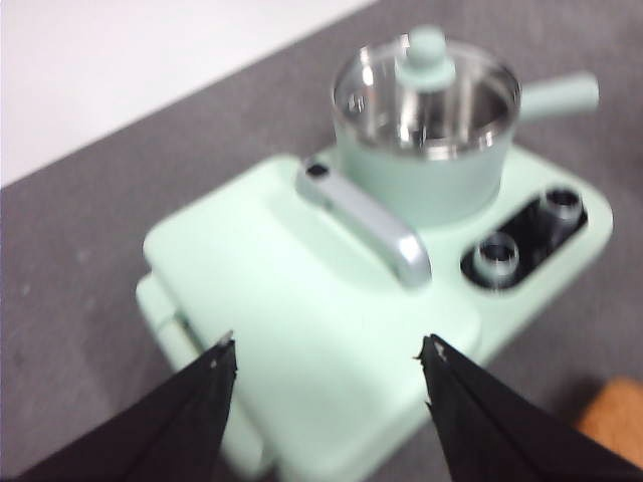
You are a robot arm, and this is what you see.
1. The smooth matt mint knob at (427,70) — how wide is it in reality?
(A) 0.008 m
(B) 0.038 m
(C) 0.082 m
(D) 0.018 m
(B)
